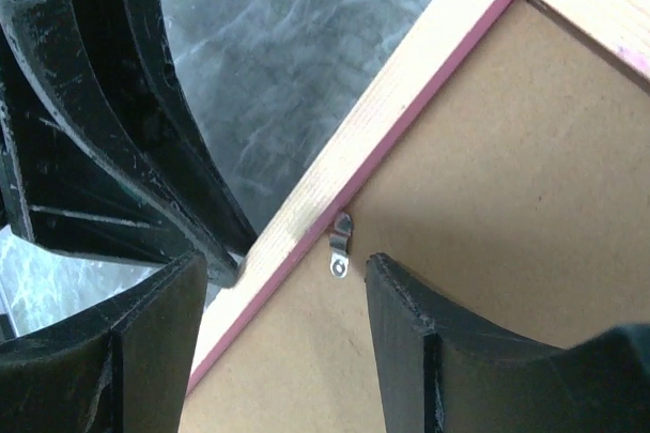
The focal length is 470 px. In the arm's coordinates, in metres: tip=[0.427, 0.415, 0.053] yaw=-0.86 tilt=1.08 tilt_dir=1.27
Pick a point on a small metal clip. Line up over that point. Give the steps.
Small metal clip: at (339, 249)
Going straight down, the gripper lands at: (337, 255)
Error right in the image ≈ 0.001 m
Error up in the image ≈ 0.002 m
Image right, in the arm's axes = (cos(yaw), sin(yaw)) = (cos(-0.86), sin(-0.86)) = (0.652, -0.758)
Image up, in the arm's axes = (-sin(yaw), cos(yaw)) = (0.758, 0.652)
Move = error right × image right + error up × image up = 0.001 × (0.652, -0.758) + 0.002 × (0.758, 0.652) = (0.002, 0.001) m
Target = tip + move = (0.427, 0.415) + (0.002, 0.001) = (0.429, 0.416) m
Length of the move = √(0.002² + 0.001²) = 0.002 m
Lined up already (within 0.02 m)? 0.002 < 0.02, so yes
